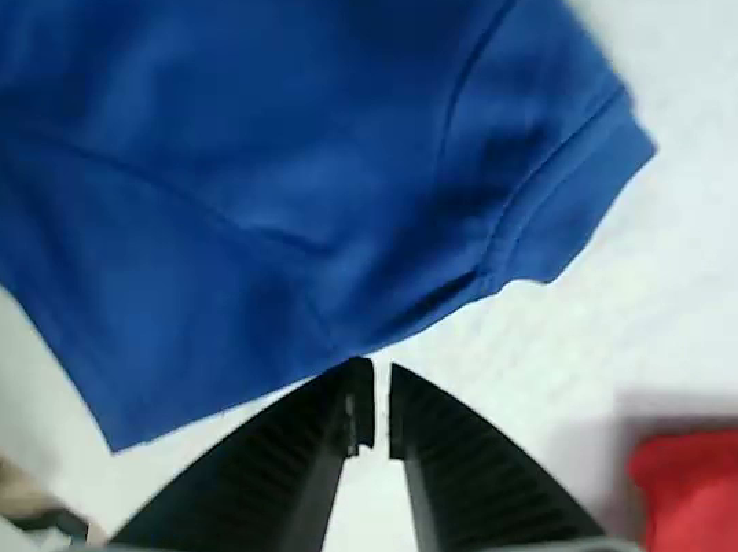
In this photo, does the spot at (513, 534) lie less than 14 cm from the point the shot was taken from?
[A] No [B] Yes
=> B
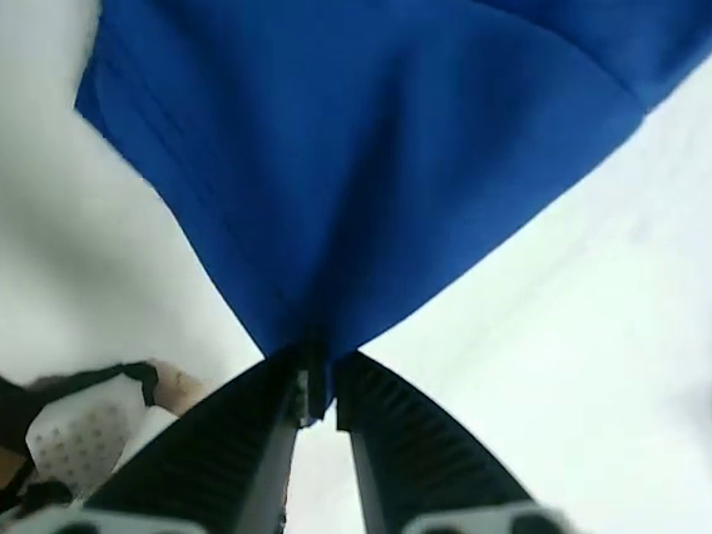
In this photo, does the spot at (690, 379) lie less than 9 cm from the point the shot was taken from?
[A] No [B] Yes
=> A
